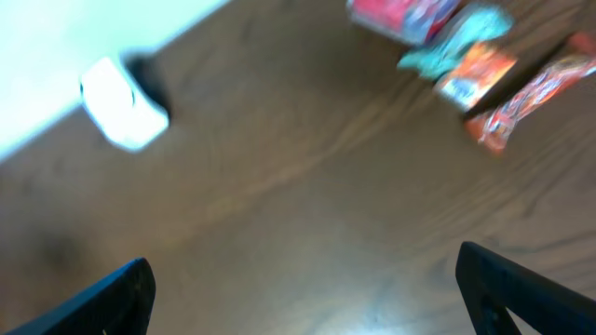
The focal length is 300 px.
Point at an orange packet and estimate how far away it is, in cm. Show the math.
Location: (468, 83)
Endpoints: (451, 100), (497, 50)
Apparent size = √((497 − 451)² + (100 − 50)²) = 68 px
Physical size ≈ 7.9 cm
Depth = focal length × physical size ÷ apparent size = 300 × 7.9 ÷ 68 = 34.9 cm
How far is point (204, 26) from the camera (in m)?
0.546
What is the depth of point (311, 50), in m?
0.473
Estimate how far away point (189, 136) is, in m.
0.509
